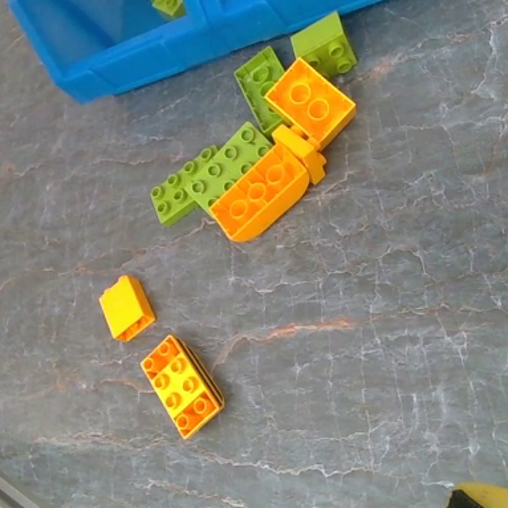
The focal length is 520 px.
Q: Were the photo reflected across its vertical midline, where would the blue bin at (x=120, y=56) end up, left or right? Format: JSON
A: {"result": "right"}
Q: If the next step is grabbing the orange lego at (x=303, y=96), which way, right or left in the camera image, should the gripper head? Format: JSON
A: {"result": "right"}
Q: If the frame stays fixed, which way must the picture move to put the blue bin at (x=120, y=56) in the centre, right or left? Format: JSON
A: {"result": "right"}
